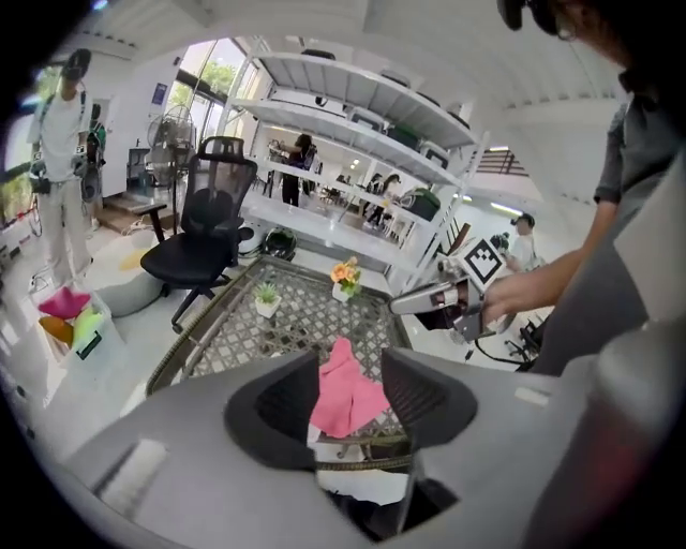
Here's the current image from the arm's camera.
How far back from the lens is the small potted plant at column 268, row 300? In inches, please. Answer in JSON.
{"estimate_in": 15.4}
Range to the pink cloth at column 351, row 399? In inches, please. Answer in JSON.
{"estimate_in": 11.1}
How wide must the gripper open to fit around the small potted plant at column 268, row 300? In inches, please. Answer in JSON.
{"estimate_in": 2.8}
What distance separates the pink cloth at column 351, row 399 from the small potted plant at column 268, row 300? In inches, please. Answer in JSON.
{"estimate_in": 12.0}
